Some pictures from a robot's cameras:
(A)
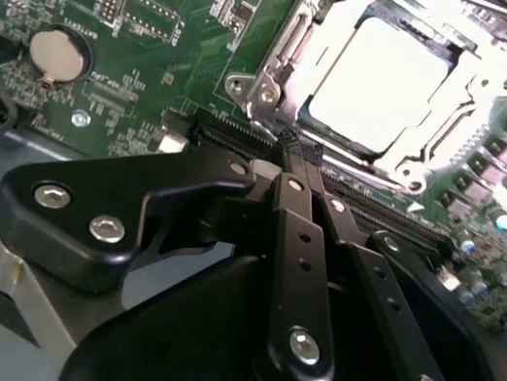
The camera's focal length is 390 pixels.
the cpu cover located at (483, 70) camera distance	14 cm
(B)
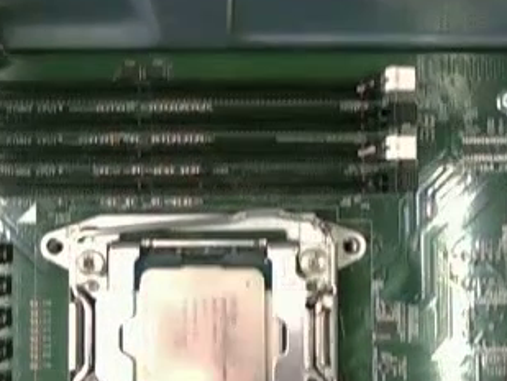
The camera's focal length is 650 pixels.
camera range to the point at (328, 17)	19 cm
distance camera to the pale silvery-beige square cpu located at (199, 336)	20 cm
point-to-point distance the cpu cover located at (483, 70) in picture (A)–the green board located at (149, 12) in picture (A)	13 cm
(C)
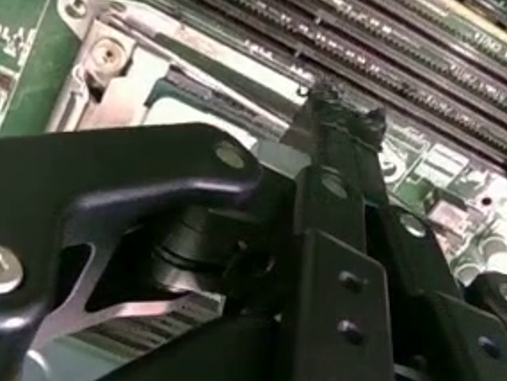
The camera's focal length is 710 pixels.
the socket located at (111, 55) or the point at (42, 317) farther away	the socket located at (111, 55)
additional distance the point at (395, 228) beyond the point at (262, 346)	3 cm
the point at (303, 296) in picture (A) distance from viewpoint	7 cm
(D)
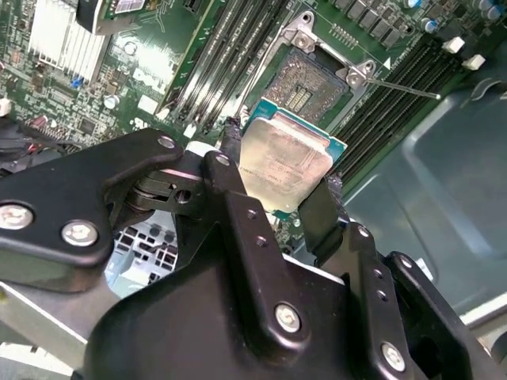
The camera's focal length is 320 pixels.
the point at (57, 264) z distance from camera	6 cm
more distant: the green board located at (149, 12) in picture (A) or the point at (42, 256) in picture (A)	the green board located at (149, 12) in picture (A)
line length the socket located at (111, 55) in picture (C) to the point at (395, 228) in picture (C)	9 cm
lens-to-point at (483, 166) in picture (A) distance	17 cm
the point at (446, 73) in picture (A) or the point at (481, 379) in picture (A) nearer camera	the point at (481, 379) in picture (A)
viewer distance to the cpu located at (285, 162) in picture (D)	14 cm
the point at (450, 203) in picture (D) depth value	19 cm
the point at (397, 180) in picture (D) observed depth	24 cm
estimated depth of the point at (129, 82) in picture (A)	16 cm
